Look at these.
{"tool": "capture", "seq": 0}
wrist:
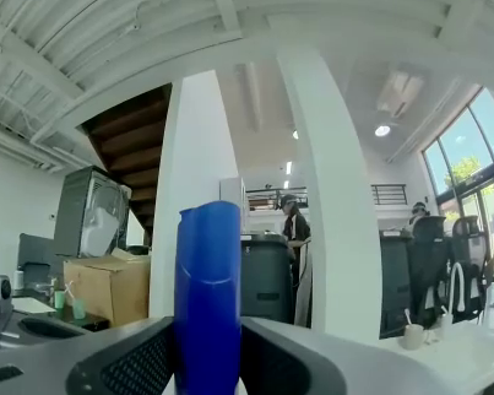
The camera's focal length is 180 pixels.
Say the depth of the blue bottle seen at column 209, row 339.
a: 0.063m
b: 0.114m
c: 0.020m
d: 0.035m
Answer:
a: 0.063m
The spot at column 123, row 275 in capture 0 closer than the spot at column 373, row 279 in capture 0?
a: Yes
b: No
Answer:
b: No
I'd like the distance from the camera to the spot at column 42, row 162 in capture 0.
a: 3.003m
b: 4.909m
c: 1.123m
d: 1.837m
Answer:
d: 1.837m
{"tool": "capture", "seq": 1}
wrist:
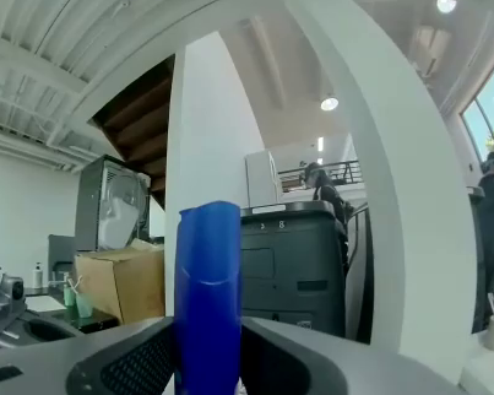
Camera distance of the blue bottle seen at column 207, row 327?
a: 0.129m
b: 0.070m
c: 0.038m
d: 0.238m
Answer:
b: 0.070m
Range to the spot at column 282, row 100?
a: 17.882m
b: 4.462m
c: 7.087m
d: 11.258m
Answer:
b: 4.462m
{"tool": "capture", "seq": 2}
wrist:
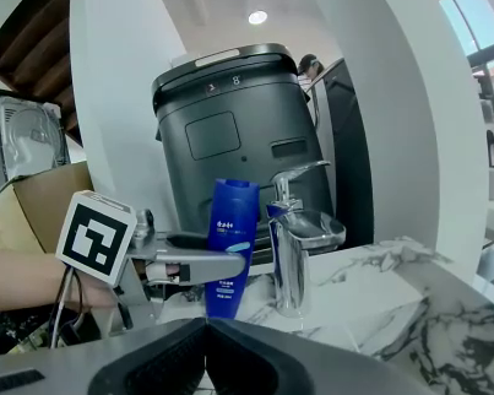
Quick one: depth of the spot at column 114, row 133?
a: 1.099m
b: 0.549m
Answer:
b: 0.549m
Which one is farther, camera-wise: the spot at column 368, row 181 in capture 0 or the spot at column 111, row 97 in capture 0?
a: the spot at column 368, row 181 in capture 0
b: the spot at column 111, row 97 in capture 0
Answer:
b: the spot at column 111, row 97 in capture 0
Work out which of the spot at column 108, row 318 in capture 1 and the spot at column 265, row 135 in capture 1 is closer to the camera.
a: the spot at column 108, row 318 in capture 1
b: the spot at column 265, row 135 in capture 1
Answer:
a: the spot at column 108, row 318 in capture 1
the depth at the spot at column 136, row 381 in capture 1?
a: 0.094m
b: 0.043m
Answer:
b: 0.043m
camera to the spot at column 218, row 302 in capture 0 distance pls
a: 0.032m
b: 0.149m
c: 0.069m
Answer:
c: 0.069m
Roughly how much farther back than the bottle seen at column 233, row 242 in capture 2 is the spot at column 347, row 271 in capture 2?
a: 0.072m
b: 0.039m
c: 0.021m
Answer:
a: 0.072m
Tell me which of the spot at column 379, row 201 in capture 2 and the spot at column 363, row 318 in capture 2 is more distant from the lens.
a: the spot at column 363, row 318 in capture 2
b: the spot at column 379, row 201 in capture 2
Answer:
b: the spot at column 379, row 201 in capture 2
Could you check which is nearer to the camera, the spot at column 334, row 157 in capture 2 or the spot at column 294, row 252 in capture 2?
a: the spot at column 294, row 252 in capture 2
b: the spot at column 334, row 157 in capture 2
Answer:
a: the spot at column 294, row 252 in capture 2
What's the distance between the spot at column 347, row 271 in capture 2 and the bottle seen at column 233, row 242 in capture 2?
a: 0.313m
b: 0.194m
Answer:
b: 0.194m
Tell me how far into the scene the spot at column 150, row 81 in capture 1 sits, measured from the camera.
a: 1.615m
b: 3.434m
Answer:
a: 1.615m
